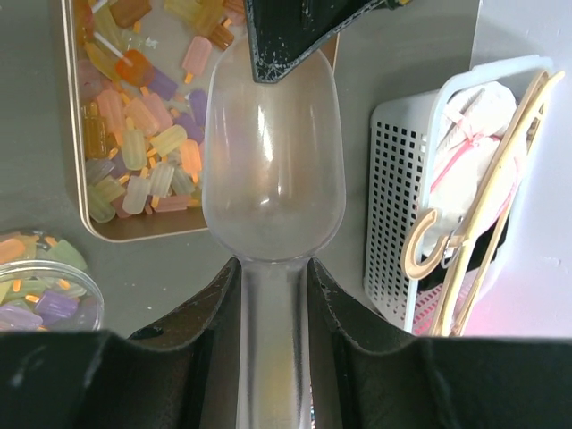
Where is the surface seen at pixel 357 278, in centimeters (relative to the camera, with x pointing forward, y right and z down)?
(50.4, 10.4, 8.8)

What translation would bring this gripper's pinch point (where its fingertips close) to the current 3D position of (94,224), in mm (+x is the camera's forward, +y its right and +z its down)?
(80, -122, -15)

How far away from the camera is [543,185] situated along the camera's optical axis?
1.594 ft

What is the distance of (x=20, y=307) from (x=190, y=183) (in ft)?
0.48

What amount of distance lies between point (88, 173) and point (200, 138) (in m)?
0.09

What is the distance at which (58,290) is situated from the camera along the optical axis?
25.4 cm

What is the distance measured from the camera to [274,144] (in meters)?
0.14

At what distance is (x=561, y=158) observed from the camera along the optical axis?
45.8cm

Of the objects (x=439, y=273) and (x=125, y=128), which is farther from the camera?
(x=439, y=273)

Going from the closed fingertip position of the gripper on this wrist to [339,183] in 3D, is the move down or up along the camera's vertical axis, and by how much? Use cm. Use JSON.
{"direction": "up", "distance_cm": 3.4}

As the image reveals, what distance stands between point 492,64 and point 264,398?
36.7 cm

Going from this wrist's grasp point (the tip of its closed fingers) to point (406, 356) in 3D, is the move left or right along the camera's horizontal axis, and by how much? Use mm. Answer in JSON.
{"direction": "right", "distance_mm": 16}

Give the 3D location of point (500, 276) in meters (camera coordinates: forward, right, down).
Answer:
(0.579, 0.359, 0.099)

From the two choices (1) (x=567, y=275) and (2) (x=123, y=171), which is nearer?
(2) (x=123, y=171)

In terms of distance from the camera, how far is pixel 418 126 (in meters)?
0.33

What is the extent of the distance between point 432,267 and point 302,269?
0.28 m

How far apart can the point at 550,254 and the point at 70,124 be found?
609 millimetres

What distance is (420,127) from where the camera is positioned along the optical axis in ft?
1.09

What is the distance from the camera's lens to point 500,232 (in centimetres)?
50.5

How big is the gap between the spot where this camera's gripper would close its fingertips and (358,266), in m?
0.37

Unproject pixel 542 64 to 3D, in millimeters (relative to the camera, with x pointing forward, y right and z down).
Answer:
(399, 295, -176)

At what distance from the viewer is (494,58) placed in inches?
18.94

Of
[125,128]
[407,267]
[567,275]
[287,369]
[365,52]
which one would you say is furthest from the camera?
[567,275]

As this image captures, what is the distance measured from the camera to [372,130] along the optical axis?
1.327ft

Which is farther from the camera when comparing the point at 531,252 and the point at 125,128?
the point at 531,252

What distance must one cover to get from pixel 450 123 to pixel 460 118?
0.40 inches

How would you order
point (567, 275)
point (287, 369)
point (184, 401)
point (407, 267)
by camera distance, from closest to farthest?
point (184, 401)
point (287, 369)
point (407, 267)
point (567, 275)
